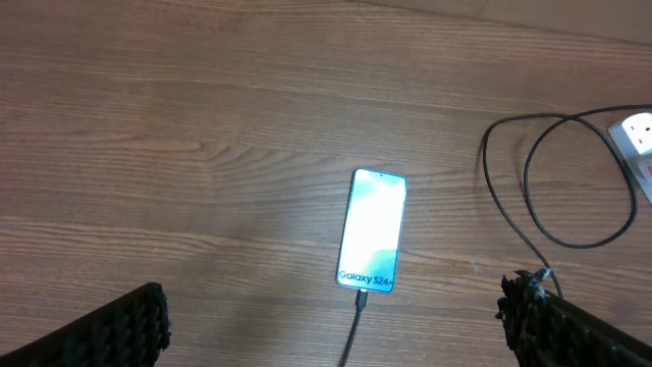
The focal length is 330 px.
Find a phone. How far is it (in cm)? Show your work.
Position in the image: (368, 264)
Edge pixels: (363, 288), (382, 172)
Size in pixels = √((382 - 363)² + (288 - 172)²) = 118 px
Real size ≈ 15.6 cm
Depth = focal length × real size / size in pixels = 330 × 15.6 / 118 = 43.6 cm
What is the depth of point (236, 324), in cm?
41.0
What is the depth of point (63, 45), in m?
0.45
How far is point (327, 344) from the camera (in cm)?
41.7
